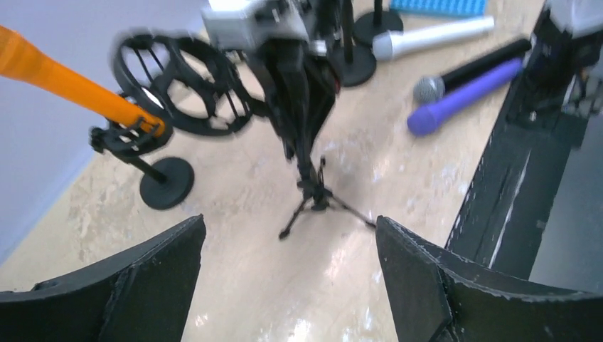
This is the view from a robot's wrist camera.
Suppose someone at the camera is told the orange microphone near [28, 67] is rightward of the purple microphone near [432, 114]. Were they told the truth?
No
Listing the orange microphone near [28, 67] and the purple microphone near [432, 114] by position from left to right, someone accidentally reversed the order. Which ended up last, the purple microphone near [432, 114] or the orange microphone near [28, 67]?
The orange microphone
